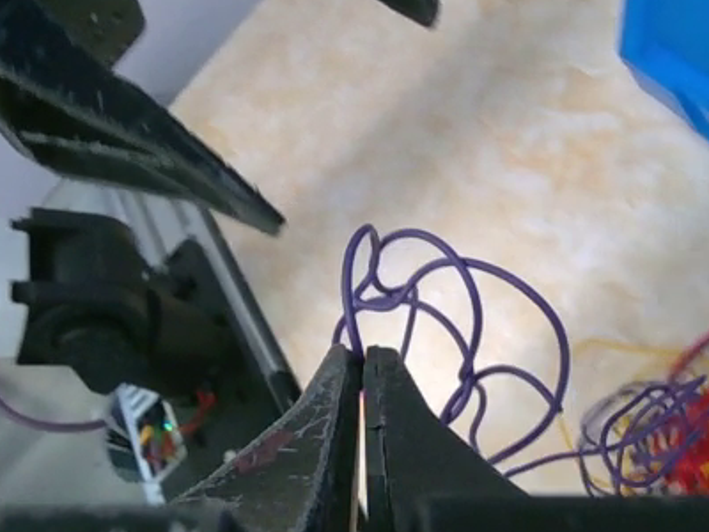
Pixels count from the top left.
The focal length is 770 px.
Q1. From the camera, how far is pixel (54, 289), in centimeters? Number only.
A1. 41.2

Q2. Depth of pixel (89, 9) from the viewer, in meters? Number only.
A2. 0.233

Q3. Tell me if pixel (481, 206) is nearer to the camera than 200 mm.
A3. no

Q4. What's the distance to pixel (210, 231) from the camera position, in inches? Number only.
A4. 23.1

